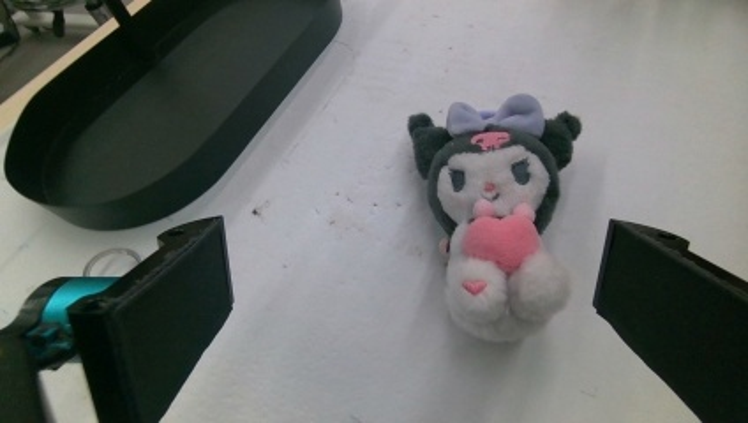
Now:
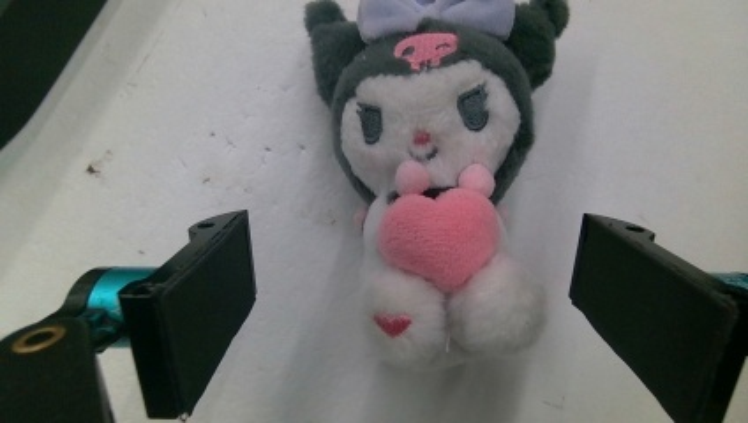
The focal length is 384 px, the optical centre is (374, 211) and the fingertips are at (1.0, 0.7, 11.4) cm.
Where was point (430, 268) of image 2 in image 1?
[497, 254]
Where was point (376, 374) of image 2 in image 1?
[449, 361]
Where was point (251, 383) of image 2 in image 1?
[358, 360]
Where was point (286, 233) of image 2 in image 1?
[387, 259]
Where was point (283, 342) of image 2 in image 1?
[382, 333]
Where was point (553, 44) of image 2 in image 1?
[571, 143]
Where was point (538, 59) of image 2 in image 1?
[561, 150]
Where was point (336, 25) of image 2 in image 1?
[429, 128]
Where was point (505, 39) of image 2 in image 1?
[539, 137]
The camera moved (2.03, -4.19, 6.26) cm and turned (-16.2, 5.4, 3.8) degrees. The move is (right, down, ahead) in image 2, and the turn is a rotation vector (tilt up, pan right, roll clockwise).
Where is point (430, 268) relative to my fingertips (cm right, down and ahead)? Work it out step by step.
Same point in image 1: (497, 254)
Lens distortion: small
Corrected for the turn = (497, 254) rotated by (16.2, -5.4, -3.8) degrees = (458, 138)
Disparity in y = 138 - 268 = -130 px
Pixels from centre = 138 - 211 = -73 px
Depth = (focal length · move down - pixels from centre · move ahead) / disparity = (384 · (-4.19) - (-73) · 6.26) / (-130) = (-1608.96 - (-456.98)) / (-130) = -1151.98 / (-130) = 8.9 cm
Right of the camera = (x - centre x) · depth / focal length = (430 - 374) · 8.9 / 384 = 1.3 cm
Down from the camera = (y - centre y) · depth / focal length = (268 - 211) · 8.9 / 384 = 1.3 cm
Offset = (right, down, depth) - fingertips = (1.3, 1.3, 8.9) - (1.0, 0.7, 11.4) = (0.3, 0.6, -2.5) cm
Between the fingers? maybe
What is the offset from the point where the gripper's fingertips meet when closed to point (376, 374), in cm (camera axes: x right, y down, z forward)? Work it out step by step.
Same point in image 1: (449, 361)
Lens distortion: small
Corrected for the turn = (449, 361) rotated by (16.2, -5.4, -3.8) degrees = (414, 241)
Disparity in y = 241 - 374 = -133 px
Pixels from centre = 241 - 211 = 30 px
Depth = (focal length · move down - pixels from centre · move ahead) / disparity = (384 · (-4.19) - 30 · 6.26) / (-133) = (-1608.96 - 187.8) / (-133) = -1796.76 / (-133) = 13.5 cm
Right of the camera = (x - centre x) · depth / focal length = (376 - 374) · 13.5 / 384 = 0.1 cm
Down from the camera = (y - centre y) · depth / focal length = (374 - 211) · 13.5 / 384 = 5.7 cm
Offset = (right, down, depth) - fingertips = (0.1, 5.7, 13.5) - (1.0, 0.7, 11.4) = (-0.9, 5.0, 2.1) cm
Between the fingers? no
